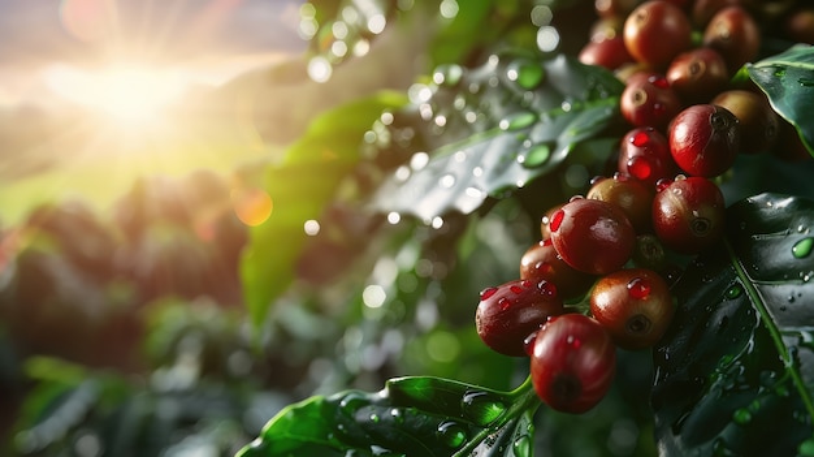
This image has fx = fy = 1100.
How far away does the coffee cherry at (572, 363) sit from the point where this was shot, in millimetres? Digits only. 160
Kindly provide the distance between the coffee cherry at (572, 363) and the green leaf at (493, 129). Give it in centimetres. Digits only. 8.1
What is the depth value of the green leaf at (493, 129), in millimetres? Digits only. 230
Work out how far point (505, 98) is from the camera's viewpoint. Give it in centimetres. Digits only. 23.2
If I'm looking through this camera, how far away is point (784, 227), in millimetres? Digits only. 172
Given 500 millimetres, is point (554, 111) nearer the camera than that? yes
